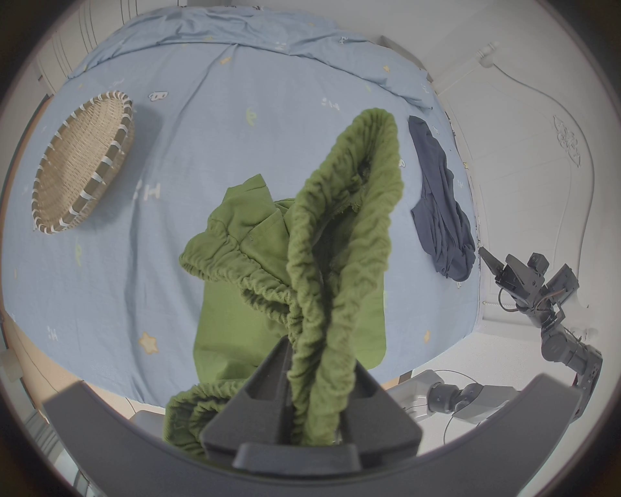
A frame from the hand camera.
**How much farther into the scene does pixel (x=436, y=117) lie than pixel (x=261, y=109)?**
That's about 27.5 cm.

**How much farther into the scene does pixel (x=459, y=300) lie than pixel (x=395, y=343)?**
That's about 11.5 cm.

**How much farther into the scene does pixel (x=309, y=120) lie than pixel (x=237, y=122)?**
That's about 5.2 cm.

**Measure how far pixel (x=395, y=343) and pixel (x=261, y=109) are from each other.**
roughly 58.3 cm

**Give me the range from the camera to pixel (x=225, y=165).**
Roughly 24.3 cm.

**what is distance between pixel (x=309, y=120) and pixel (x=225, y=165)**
Around 20.2 cm.

